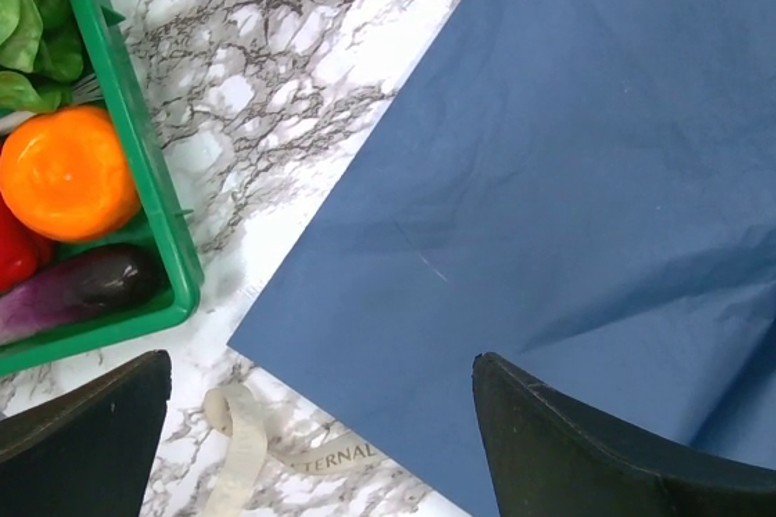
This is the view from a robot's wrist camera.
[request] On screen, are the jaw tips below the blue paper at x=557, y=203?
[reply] yes
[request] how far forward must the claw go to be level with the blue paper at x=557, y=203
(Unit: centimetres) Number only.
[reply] 17.8
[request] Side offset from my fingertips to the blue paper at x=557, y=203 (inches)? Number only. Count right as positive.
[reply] 5.5
